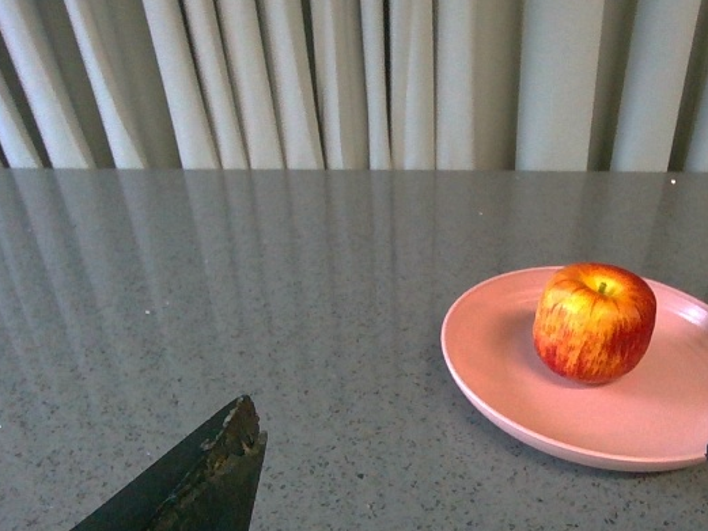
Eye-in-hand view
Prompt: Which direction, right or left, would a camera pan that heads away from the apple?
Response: Left.

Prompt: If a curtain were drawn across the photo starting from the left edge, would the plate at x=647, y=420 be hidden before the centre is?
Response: No.

